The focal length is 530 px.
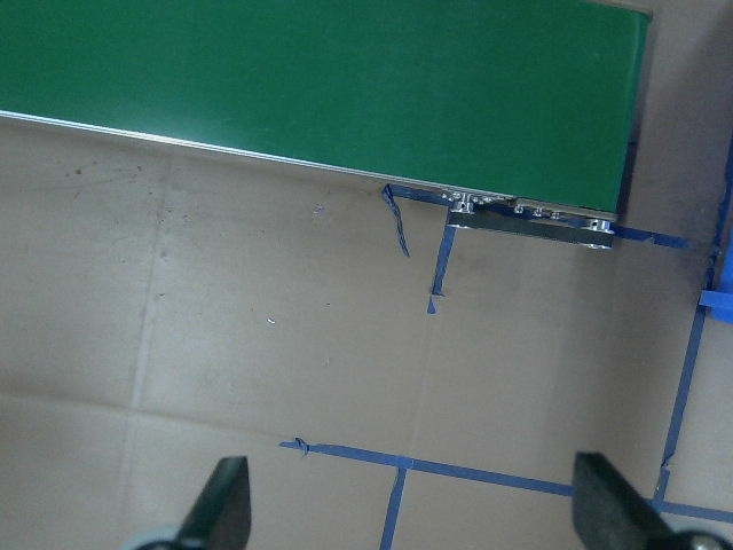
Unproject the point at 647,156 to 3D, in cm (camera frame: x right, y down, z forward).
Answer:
(24.8, -10.6, 47.3)

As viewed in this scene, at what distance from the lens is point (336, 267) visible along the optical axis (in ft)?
1.559

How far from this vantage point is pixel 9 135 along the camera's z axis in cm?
46.5

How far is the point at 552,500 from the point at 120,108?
19.43 inches

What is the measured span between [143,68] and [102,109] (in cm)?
4.4

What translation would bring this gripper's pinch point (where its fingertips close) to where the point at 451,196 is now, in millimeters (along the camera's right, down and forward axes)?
(55, -121, 266)

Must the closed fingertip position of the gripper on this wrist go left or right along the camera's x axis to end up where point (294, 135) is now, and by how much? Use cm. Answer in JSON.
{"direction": "left", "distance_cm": 6.7}

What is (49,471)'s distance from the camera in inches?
19.01

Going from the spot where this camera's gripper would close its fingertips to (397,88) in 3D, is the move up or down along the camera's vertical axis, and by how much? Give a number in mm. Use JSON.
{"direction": "up", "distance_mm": 197}

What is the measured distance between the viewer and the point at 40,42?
39.4 cm

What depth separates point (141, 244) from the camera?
18.58 inches

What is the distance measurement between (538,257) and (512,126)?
0.130 metres

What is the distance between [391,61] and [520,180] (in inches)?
5.18

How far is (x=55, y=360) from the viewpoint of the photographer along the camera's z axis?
47.7 centimetres

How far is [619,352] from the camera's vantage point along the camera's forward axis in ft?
1.583

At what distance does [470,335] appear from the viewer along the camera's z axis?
1.575 ft

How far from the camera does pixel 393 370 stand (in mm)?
481

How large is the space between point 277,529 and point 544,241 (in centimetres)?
35.7

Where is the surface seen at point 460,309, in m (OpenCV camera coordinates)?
(0.083, 0.031, 0.479)

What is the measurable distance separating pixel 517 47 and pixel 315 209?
207 mm

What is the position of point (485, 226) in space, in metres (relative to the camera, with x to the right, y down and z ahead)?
(0.092, -0.039, 0.423)

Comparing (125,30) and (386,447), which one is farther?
(386,447)

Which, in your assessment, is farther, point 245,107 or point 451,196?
point 451,196

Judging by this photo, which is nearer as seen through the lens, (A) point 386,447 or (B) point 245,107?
(B) point 245,107

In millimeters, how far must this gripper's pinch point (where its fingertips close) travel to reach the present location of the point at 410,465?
347
